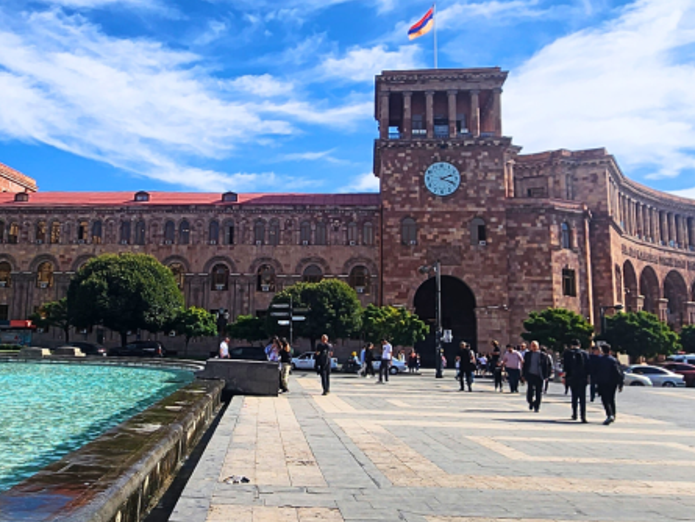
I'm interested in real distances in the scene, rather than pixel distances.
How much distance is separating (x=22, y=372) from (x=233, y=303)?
23.7 metres

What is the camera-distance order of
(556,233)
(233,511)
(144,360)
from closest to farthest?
(233,511), (144,360), (556,233)

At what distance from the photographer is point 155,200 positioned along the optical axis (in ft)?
168

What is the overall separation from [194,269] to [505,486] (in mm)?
44140

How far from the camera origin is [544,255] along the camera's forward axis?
4585 cm

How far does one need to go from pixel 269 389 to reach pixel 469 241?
101ft

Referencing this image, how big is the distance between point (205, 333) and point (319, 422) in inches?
1300

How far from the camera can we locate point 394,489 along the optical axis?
6.49 meters

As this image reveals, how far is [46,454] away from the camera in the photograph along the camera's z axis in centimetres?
864

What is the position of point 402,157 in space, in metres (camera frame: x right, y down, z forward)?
(3.29, -6.52, 46.64)

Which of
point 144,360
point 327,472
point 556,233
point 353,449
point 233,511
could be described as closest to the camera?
point 233,511

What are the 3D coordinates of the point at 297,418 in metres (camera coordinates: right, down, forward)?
(-0.85, 2.56, 12.30)

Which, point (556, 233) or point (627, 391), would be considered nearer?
point (627, 391)

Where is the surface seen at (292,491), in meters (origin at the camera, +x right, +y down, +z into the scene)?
(-0.46, 1.87, 6.15)

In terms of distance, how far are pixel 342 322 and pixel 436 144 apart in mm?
15019

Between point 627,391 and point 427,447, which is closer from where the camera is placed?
point 427,447

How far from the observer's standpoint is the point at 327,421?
39.5 ft

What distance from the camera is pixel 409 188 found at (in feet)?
153

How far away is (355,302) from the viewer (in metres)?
38.1

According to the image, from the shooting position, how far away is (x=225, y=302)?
1925 inches

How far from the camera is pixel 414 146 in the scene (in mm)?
46509

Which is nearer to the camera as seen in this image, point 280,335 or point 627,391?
point 627,391

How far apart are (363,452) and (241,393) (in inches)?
351
